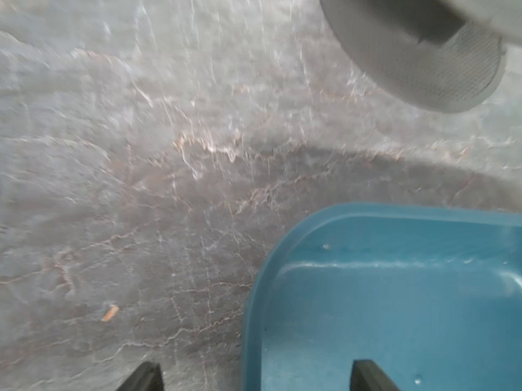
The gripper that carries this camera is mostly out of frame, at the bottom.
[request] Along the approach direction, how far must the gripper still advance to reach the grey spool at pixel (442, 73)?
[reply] 200 mm.
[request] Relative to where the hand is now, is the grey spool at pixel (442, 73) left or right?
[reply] Right.
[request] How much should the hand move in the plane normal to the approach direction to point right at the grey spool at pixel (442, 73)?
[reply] Right: 163 mm, up: 89 mm.
